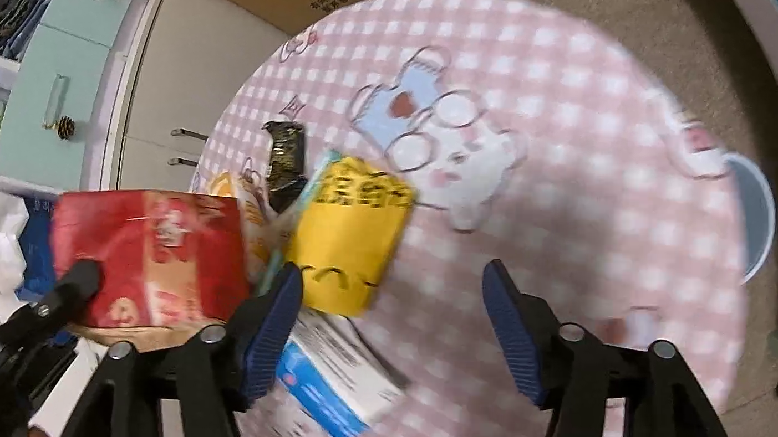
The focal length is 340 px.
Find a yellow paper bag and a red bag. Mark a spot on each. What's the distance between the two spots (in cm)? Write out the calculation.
Yellow paper bag: at (346, 236), depth ~ 19.2 cm
Red bag: at (167, 251), depth ~ 13.6 cm
Gap in the image plane ~ 8.2 cm
Depth gap = 19.2 - 13.6 = 5.6 cm
Straight-line distance = sqrt(gap in the image plane**2 + depth gap**2) = sqrt(8.2**2 + 5.6**2) = 9.9 cm
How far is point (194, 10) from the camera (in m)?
0.732
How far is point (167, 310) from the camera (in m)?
0.125
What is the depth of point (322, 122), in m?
0.274
